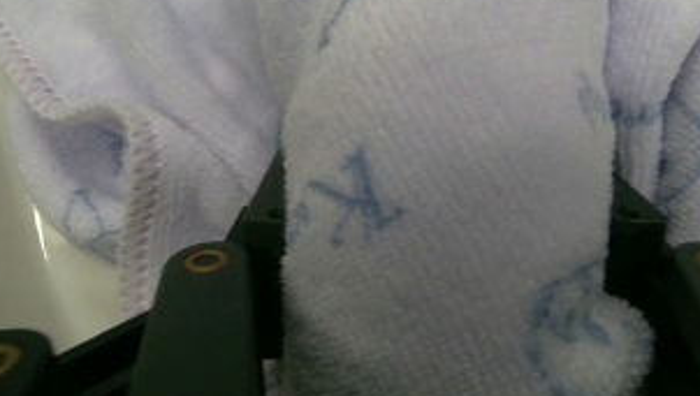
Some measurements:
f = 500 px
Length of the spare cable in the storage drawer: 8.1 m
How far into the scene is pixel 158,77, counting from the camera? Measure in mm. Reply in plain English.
Somewhere near 118 mm.
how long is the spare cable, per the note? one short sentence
The spare cable is 8.1 m long.
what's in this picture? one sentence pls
A close-up of pale, towel-like fabric with blue printed markings, with black gripper parts around it.
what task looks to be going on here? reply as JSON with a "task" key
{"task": "handling or picking up a piece of cloth with a gripper"}
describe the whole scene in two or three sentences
Soft, pale lavender-white fabric with blue printed marks fills most of the view, and a fold of it sits in front of the black gripper parts. A stitched edge runs down the left side of the cloth. A smooth, off-white surface shows at the far left.
